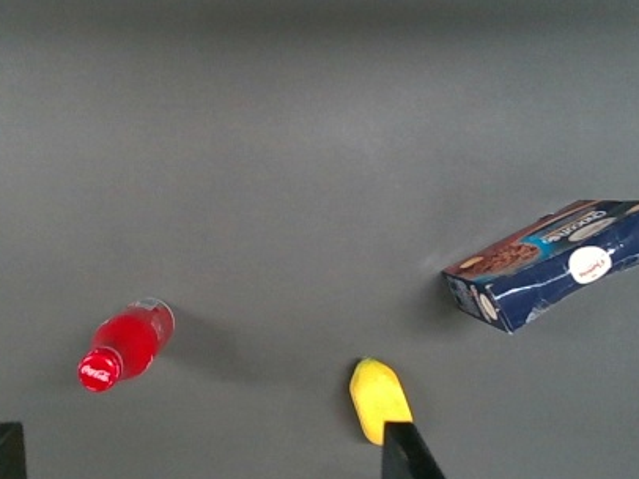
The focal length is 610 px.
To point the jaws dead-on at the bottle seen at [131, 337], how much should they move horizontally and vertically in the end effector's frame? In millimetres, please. 71 mm to the left, 71 mm down
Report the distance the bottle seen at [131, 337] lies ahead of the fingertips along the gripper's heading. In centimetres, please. 29.8 cm
